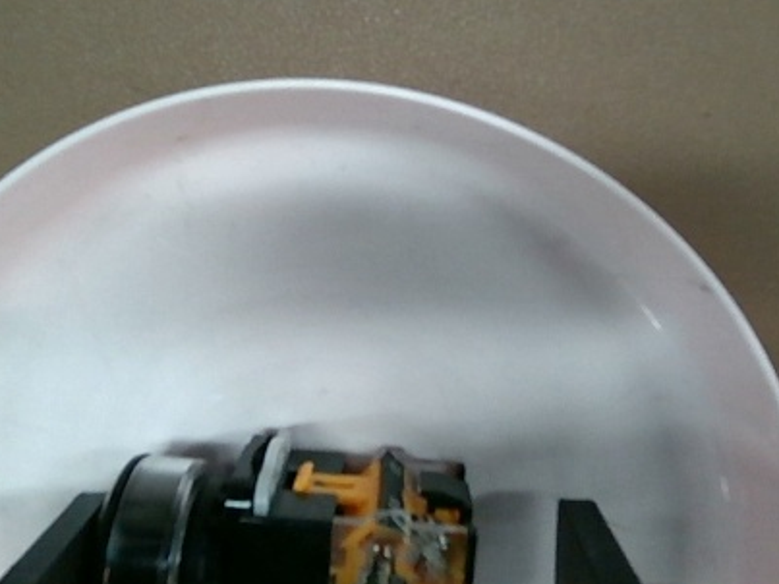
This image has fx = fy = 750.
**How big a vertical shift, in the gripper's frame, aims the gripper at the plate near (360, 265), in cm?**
5.7 centimeters up

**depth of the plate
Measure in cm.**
14.8 centimeters

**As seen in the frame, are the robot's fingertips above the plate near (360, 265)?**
no

